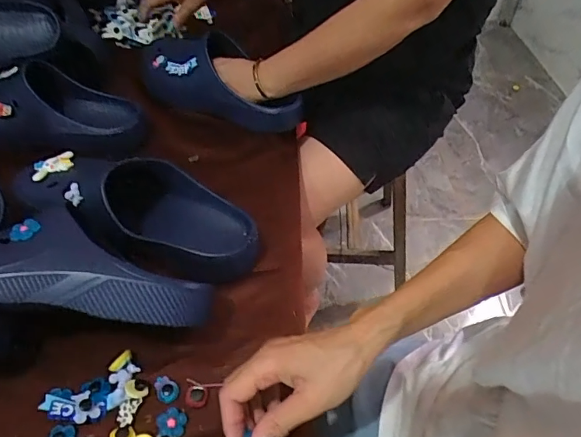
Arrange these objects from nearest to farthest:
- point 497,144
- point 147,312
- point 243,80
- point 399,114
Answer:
1. point 147,312
2. point 243,80
3. point 399,114
4. point 497,144

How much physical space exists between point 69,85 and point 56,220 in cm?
33.6

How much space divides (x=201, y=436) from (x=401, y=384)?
0.772ft

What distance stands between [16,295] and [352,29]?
0.51 m

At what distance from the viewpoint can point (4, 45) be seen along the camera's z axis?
69.2 centimetres

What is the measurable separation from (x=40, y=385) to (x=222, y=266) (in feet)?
0.67

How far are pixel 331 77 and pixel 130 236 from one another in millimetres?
392

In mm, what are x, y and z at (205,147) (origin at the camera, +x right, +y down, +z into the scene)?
(-125, -104, 673)

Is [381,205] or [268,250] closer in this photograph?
[268,250]

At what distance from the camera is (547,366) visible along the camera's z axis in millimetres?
265

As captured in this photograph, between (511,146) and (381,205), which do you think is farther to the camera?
(511,146)

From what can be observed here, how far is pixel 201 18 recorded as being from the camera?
37.08 inches

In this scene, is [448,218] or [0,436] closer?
[0,436]

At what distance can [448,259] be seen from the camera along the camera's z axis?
406 millimetres

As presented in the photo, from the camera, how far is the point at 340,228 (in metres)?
1.42

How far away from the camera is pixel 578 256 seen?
26.6 cm

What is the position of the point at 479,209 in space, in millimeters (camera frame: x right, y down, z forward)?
(641, -31, 1550)

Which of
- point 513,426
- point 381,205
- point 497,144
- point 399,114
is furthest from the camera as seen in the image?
point 497,144

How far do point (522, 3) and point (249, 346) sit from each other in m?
2.59

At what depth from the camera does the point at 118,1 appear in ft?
3.13

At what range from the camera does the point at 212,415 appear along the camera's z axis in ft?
1.36

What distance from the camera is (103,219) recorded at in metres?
0.48

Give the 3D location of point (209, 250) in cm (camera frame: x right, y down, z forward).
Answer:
(-8.7, 3.5, 49.0)
